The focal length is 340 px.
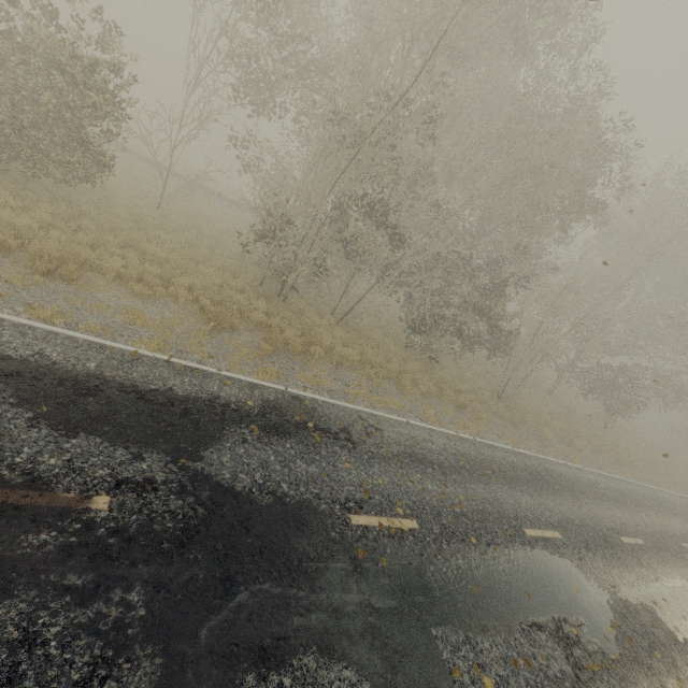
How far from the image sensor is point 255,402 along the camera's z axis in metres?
7.27

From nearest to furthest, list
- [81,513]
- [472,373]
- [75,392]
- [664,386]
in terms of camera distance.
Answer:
[81,513], [75,392], [472,373], [664,386]

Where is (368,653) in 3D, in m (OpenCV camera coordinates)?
(0.29, 3.66, 4.07)

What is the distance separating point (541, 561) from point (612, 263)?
18.5 metres

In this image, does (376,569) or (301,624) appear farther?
(376,569)

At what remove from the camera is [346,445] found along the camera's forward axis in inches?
296

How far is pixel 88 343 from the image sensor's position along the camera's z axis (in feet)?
20.9

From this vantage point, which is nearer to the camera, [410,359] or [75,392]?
[75,392]

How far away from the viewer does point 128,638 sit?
3.14 m

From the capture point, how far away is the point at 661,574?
383 inches

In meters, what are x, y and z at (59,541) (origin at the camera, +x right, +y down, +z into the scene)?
(-2.89, 2.00, 3.49)

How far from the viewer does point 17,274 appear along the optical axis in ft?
23.8

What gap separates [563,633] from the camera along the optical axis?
233 inches

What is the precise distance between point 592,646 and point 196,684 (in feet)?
22.2

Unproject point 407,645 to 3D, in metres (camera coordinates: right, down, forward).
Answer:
(0.81, 3.84, 4.38)

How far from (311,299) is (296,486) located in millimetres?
11206

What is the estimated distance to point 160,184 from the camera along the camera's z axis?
75.3 feet

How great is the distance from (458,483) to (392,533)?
3.28 m

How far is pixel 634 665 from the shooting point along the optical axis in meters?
6.14

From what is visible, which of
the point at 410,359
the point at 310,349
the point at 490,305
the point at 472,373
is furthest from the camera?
the point at 472,373

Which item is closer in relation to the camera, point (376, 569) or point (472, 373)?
point (376, 569)

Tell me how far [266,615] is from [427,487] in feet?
15.3
